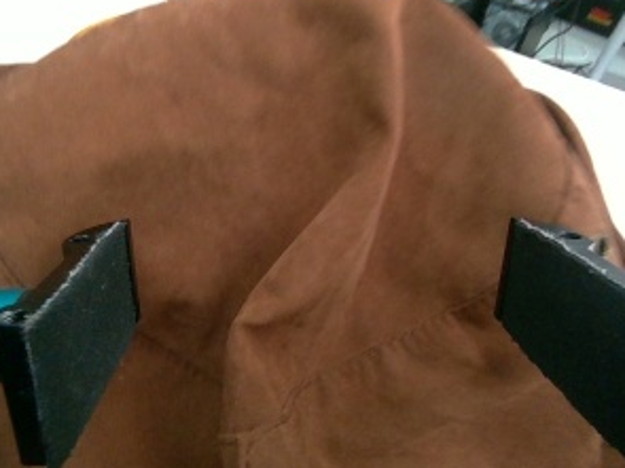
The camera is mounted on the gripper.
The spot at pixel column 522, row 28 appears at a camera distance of 149.6 cm.
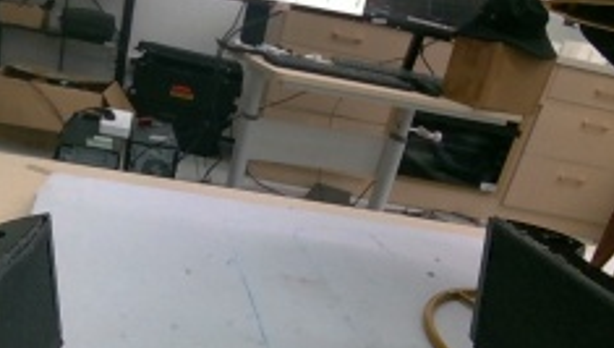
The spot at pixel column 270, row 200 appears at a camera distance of 50.7 cm.
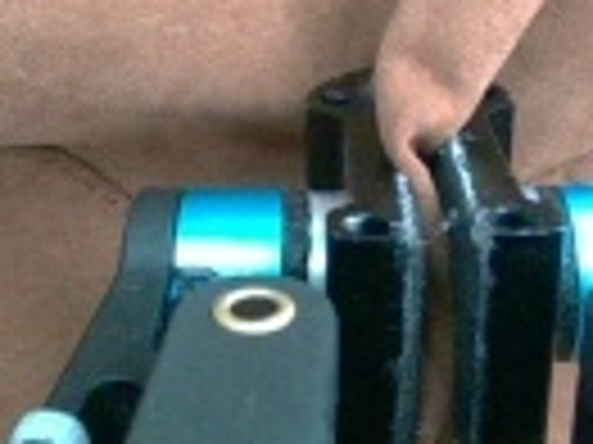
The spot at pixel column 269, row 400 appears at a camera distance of 6.5 cm.
